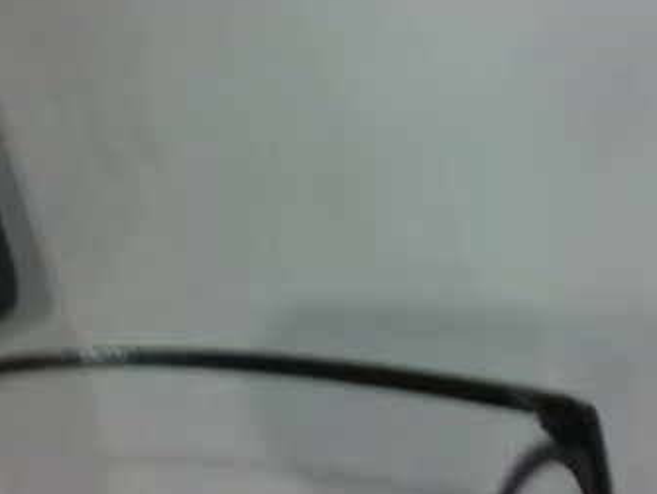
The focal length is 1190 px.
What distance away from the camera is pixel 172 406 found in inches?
9.38

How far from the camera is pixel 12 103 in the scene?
0.817 ft

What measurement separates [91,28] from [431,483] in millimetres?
122

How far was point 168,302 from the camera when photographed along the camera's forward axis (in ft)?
0.80

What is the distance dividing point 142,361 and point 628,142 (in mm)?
132

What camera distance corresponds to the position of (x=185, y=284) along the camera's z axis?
0.25 meters

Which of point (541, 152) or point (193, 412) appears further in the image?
point (541, 152)

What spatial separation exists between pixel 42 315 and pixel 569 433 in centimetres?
11.6

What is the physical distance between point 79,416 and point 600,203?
13.2cm

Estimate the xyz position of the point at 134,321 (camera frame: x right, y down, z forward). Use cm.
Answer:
(-3.9, 1.5, 24.2)

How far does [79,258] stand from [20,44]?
0.161ft

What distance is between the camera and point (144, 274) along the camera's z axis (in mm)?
245

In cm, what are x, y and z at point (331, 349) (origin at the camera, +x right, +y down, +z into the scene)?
(0.1, 2.2, 25.2)

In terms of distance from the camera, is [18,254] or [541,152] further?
[541,152]

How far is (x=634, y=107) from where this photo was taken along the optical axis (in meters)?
0.30

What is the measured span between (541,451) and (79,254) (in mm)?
107

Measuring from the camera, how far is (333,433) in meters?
0.25

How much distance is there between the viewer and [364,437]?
24.8 centimetres

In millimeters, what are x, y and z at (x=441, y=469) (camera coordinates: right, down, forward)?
(24, 47, 251)

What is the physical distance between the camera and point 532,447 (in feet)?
0.85
